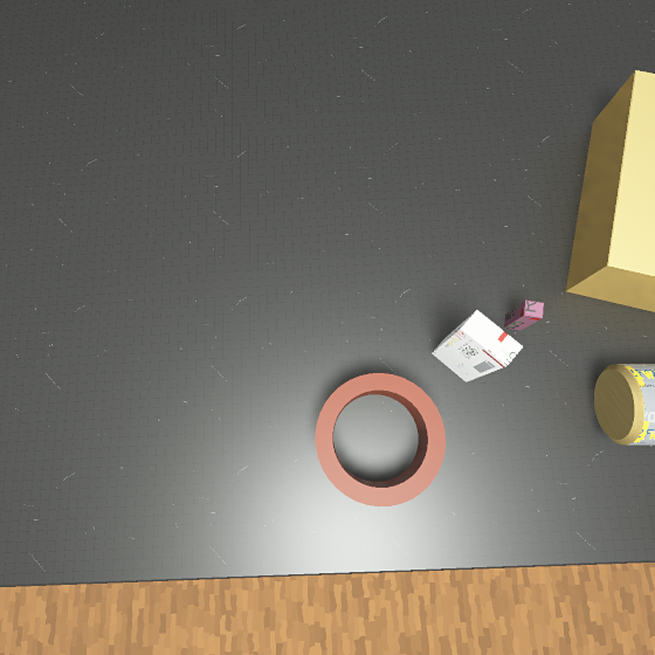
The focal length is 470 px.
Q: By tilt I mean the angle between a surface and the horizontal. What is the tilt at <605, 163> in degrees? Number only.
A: 90
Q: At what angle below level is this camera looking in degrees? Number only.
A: 77
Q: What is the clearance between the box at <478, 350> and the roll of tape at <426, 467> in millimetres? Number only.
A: 40
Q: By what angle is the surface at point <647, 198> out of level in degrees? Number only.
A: 0
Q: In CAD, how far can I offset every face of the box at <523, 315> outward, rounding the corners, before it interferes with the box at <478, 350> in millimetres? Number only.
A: 45
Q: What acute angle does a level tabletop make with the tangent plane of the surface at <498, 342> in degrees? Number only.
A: 0
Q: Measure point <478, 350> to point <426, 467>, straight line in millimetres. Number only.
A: 103
